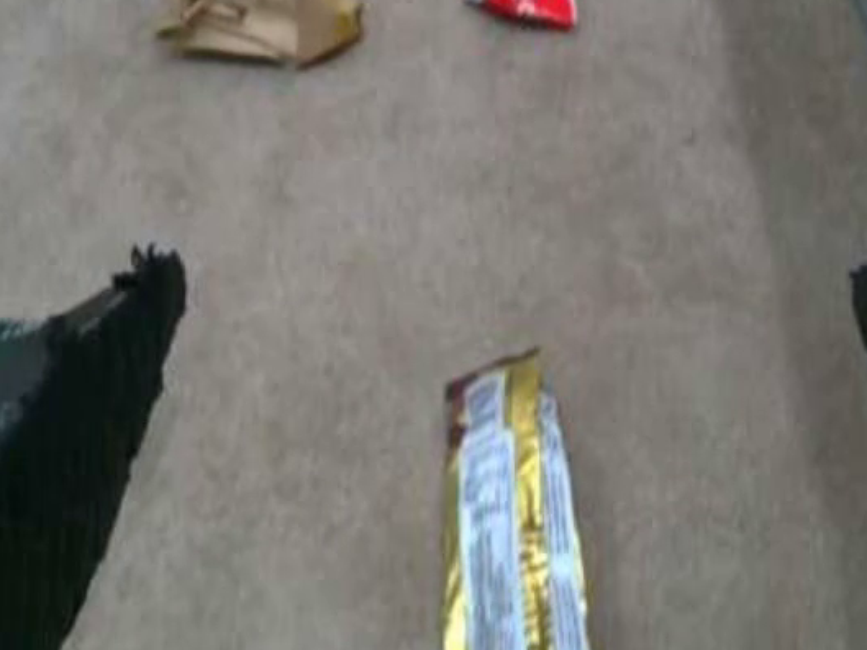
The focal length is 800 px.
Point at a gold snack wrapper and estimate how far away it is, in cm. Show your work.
Position in the image: (522, 580)
Edges: (445, 592), (584, 572)
Span in the image = √((584 − 445)² + (592 − 572)²) = 140 px
Actual span ≈ 7.0 cm
Depth = focal length × actual span / span in the image = 800 × 7.0 / 140 = 40.0 cm
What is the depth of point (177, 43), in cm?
71.1
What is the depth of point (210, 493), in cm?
44.9
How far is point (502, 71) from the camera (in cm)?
69.0
